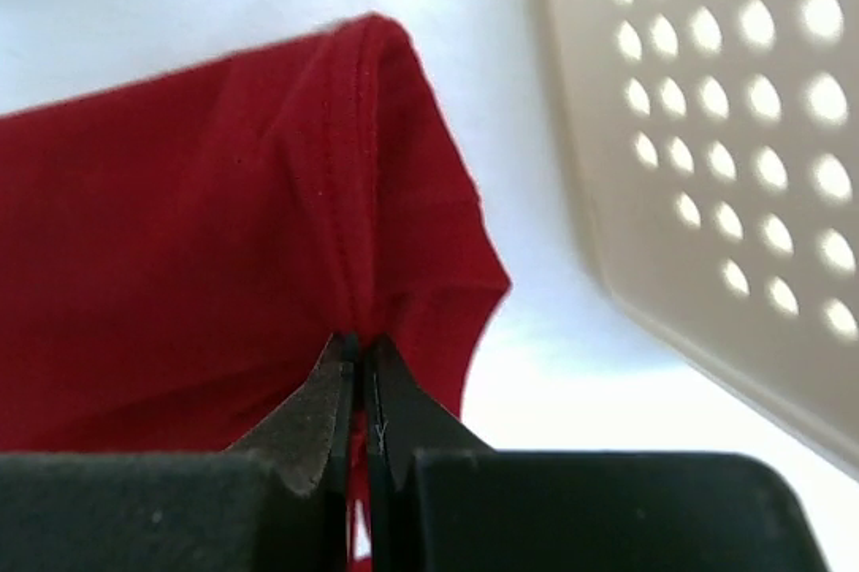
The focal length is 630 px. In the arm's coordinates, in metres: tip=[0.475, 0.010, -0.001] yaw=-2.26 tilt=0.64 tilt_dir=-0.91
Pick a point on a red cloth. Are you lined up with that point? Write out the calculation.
Red cloth: pixel (116, 270)
Going straight down, the gripper lands at: (354, 340)
Offset right in the picture ≈ -0.053 m
Offset up in the picture ≈ 0.021 m
Picture right, in the arm's axes = (cos(yaw), sin(yaw)) = (cos(-2.26), sin(-2.26)) = (-0.636, -0.772)
Picture up, in the arm's axes = (-sin(yaw), cos(yaw)) = (0.772, -0.636)
Move = offset right × picture right + offset up × picture up = -0.053 × (-0.636, -0.772) + 0.021 × (0.772, -0.636) = (0.050, 0.028) m
Target = tip + move = (0.475, 0.010) + (0.050, 0.028) = (0.525, 0.038) m
Length of the move = √(0.050² + 0.028²) = 0.057 m
Lined up (within 0.02 m)? 0.057 ≥ 0.02, so no
